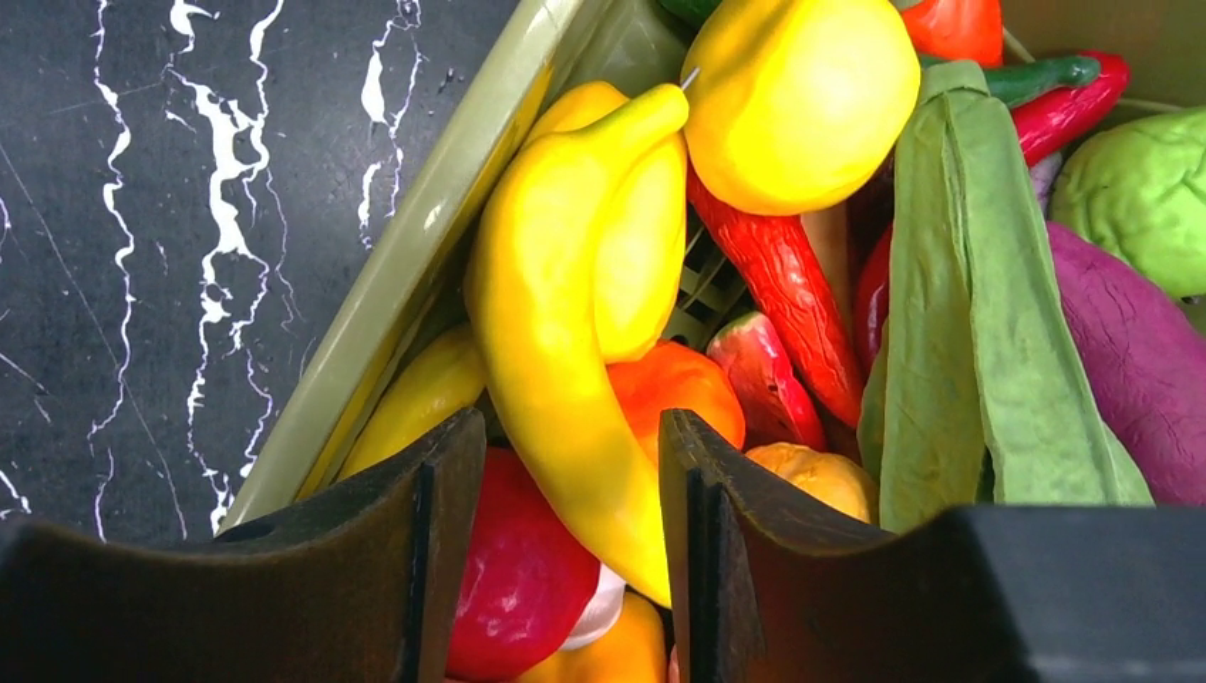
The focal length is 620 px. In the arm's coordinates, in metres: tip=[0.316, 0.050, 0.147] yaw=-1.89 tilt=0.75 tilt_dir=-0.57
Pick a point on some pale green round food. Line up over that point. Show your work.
Pale green round food: pixel (1128, 198)
Going straight down, the gripper lands at: (560, 406)
Gap right in the picture ~ 0.200 m
Gap up in the picture ~ 0.058 m
Picture right, in the arm's axes = (cos(yaw), sin(yaw)) = (cos(-1.89), sin(-1.89)) = (-0.314, -0.949)
Picture up, in the arm's axes = (-sin(yaw), cos(yaw)) = (0.949, -0.314)
Move = gap right * picture right + gap up * picture up = 0.200 * (-0.314, -0.949) + 0.058 * (0.949, -0.314) = (-0.008, -0.208) m
Target = tip + move = (0.316, 0.050) + (-0.008, -0.208) = (0.308, -0.158) m
Distance to move = sqrt((-0.008)**2 + (-0.208)**2) = 0.208 m
Lined up before moving (within 0.02 m)? 0.208 >= 0.02, so no
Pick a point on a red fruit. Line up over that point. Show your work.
Red fruit: pixel (529, 582)
Going straight down, the gripper lands at: (560, 406)
Gap right in the picture ~ -0.008 m
Gap up in the picture ~ -0.056 m
Picture right, in the arm's axes = (cos(yaw), sin(yaw)) = (cos(-1.89), sin(-1.89)) = (-0.314, -0.949)
Picture up, in the arm's axes = (-sin(yaw), cos(yaw)) = (0.949, -0.314)
Move = gap right * picture right + gap up * picture up = -0.008 * (-0.314, -0.949) + (-0.056) * (0.949, -0.314) = (-0.051, 0.025) m
Target = tip + move = (0.316, 0.050) + (-0.051, 0.025) = (0.265, 0.075) m
Distance to move = sqrt((-0.051)**2 + 0.025**2) = 0.057 m
Lined up before moving (within 0.02 m)? 0.057 >= 0.02, so no
